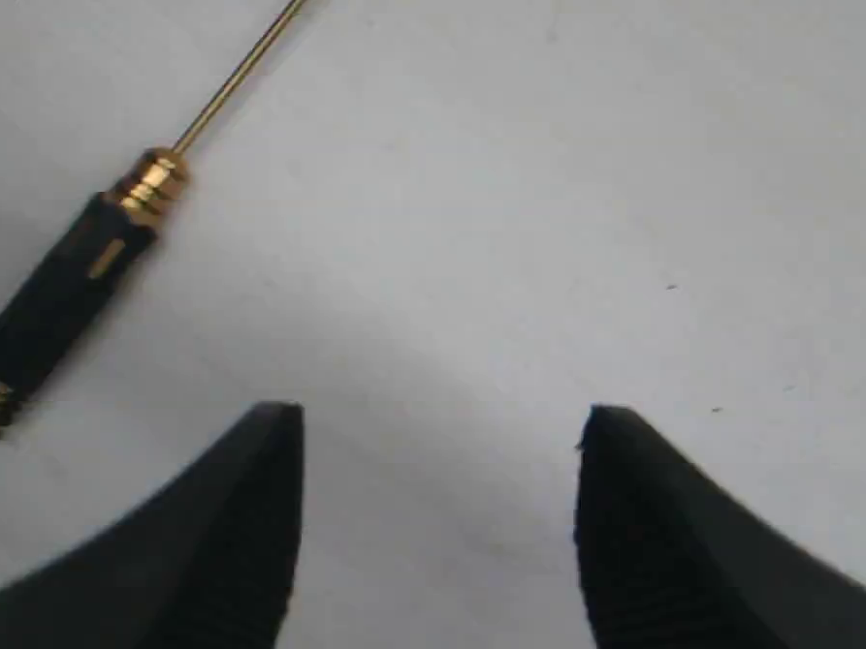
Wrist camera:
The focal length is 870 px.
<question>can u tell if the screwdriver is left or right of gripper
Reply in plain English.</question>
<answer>With respect to the fingers, the screwdriver is located on the left.</answer>
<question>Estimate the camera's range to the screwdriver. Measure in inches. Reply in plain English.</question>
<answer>Relative to the camera, the screwdriver sits at a depth of 8.7 inches.</answer>
